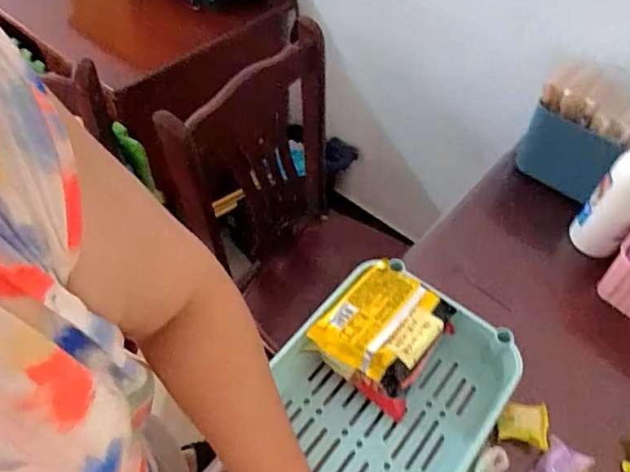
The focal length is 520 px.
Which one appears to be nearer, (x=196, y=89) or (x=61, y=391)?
(x=61, y=391)

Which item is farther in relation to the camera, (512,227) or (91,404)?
(512,227)

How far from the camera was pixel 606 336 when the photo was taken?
2.786ft

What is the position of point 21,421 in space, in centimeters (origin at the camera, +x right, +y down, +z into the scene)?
(-13.7, 8.7, 25.1)

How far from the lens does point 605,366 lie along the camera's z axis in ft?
2.785

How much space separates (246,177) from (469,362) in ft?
2.400

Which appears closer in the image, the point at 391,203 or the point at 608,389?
the point at 608,389

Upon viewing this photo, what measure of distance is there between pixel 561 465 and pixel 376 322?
28.6 centimetres

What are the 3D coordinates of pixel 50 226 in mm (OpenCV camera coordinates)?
(-124, -4, 251)

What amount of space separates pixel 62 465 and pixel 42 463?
1.3 centimetres

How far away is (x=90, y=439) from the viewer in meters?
0.290

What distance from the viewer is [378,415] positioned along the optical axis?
691mm

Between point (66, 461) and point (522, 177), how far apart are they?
86.2 cm

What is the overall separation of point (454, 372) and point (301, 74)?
2.151ft

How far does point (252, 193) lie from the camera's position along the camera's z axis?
1275 mm

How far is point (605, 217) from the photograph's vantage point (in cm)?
80.1

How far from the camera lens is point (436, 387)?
2.377 ft

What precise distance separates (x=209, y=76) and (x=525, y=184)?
0.788 m

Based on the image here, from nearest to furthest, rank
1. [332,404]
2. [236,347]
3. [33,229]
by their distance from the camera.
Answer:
[33,229], [236,347], [332,404]

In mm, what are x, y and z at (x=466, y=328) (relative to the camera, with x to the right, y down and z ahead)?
(218, 132, 731)

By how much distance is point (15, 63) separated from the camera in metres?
0.232

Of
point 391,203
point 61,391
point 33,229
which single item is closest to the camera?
point 33,229

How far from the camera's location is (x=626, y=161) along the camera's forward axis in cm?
74.1
